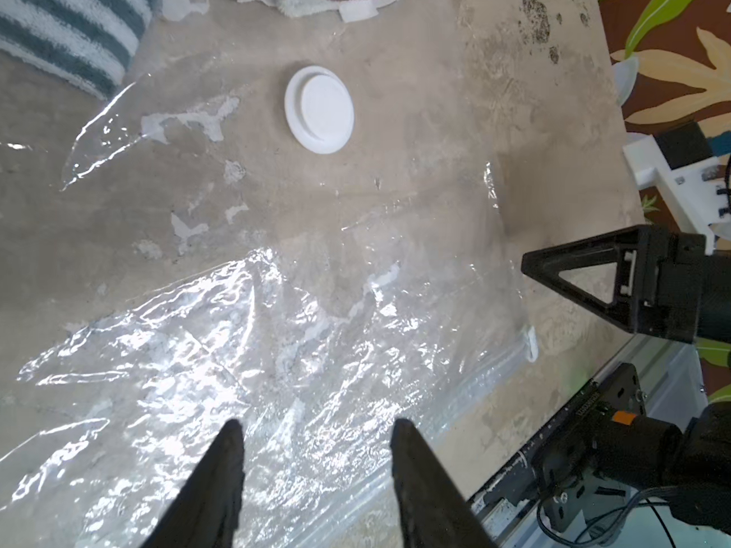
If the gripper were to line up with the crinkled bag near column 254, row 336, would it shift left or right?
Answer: left
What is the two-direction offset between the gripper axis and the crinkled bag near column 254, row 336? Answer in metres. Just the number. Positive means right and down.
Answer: -0.042, 0.070
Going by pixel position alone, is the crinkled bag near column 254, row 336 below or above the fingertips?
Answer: above
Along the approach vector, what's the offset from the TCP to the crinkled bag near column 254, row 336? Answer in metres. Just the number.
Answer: 0.115
